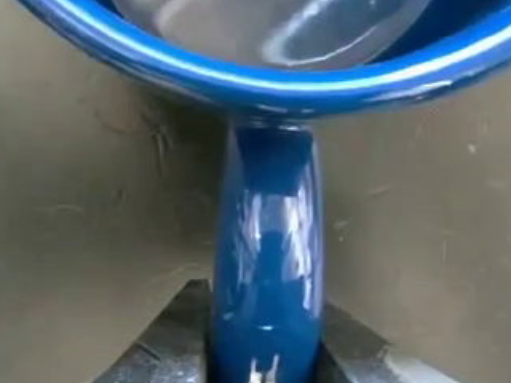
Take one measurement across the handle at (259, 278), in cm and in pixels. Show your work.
Physical size ≈ 1.6 cm
Opposite edges: (214, 276), (321, 283)
Size in the image = √((321 − 214)² + (283 − 276)²) = 107 px
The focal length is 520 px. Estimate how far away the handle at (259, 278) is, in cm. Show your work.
Depth = focal length × physical size ÷ size in the image = 520 × 1.6 ÷ 107 = 7.8 cm
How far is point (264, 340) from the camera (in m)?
0.076
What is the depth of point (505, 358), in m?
0.162
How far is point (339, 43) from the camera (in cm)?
14.2
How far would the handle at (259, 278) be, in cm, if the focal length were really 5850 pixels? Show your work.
Depth = focal length × physical size ÷ size in the image = 5850 × 1.6 ÷ 107 = 87.5 cm
